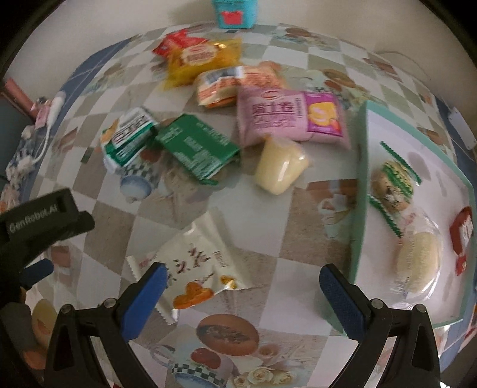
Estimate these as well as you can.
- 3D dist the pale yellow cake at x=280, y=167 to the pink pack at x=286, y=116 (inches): 1.9
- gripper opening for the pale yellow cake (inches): 1.3
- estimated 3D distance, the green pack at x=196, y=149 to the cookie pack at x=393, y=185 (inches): 7.0
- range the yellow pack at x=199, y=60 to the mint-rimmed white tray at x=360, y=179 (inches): 8.4
